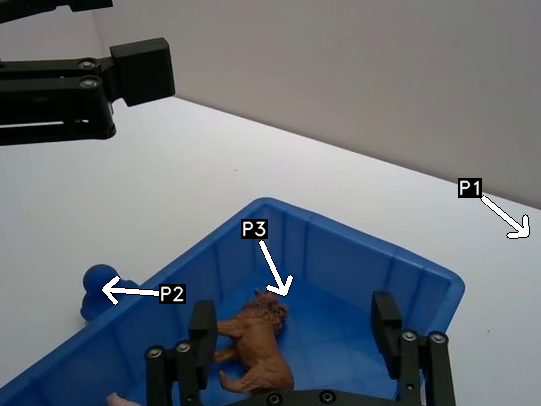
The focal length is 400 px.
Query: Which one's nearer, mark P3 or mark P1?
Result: Mark P3 is in front.
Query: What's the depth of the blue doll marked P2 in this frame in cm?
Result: The depth is 31.5 centimeters.
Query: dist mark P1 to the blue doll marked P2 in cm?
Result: I'd say 41.4 centimeters.
